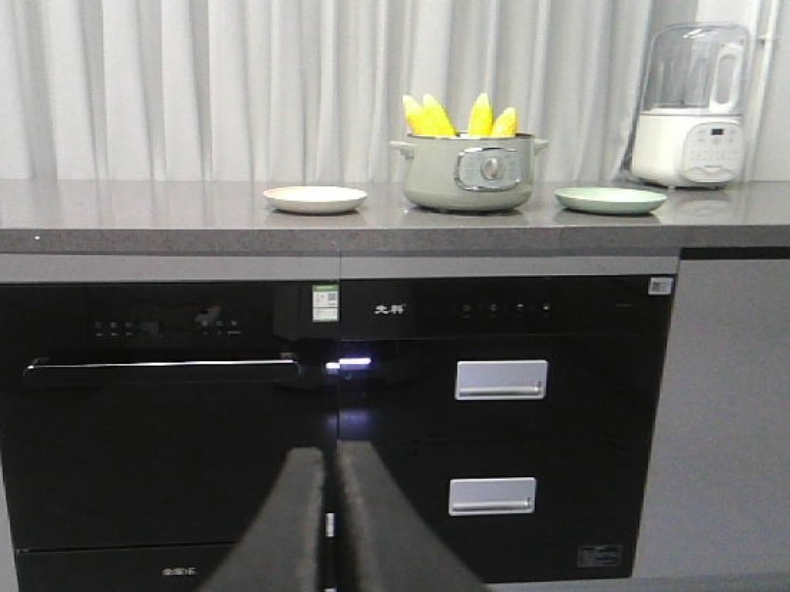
- To move the white plate seen at (310, 204) onto the spot where the pot seen at (458, 172) is, which way and how far in camera left/right, up/down and forward/back?
- 25.9 centimeters right, 5.3 centimeters up, 1.0 centimeters back
- For grasp planning: is the width of the pot seen at (458, 172) less than 8.6 centimeters? Write 1 for yes and 0 for no.
- 0
